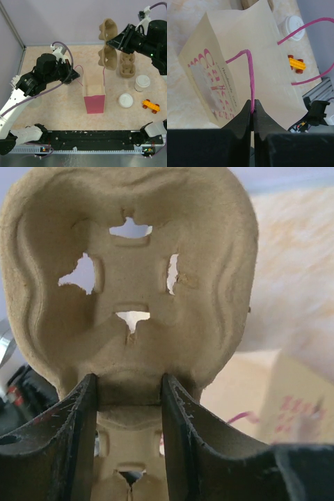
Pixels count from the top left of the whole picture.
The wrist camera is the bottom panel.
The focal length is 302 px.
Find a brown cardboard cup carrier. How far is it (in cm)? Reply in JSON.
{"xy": [129, 285], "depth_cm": 16.2}
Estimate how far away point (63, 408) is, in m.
0.095
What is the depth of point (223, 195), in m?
0.113
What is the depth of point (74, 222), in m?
0.136
